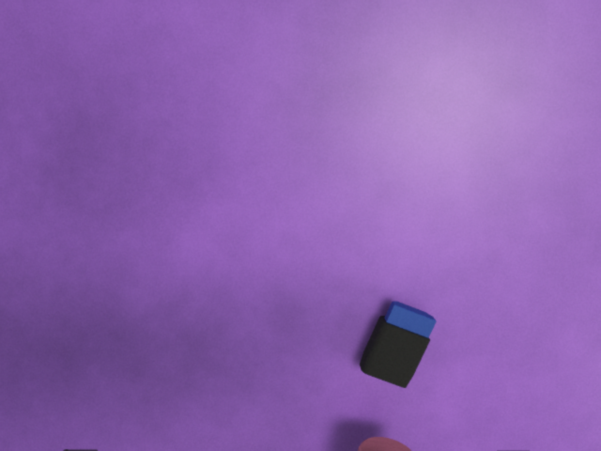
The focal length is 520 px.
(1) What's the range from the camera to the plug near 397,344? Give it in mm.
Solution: 226
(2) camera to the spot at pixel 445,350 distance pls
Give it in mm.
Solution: 239
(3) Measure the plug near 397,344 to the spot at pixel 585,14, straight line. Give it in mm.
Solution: 156
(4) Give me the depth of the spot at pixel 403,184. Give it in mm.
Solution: 223
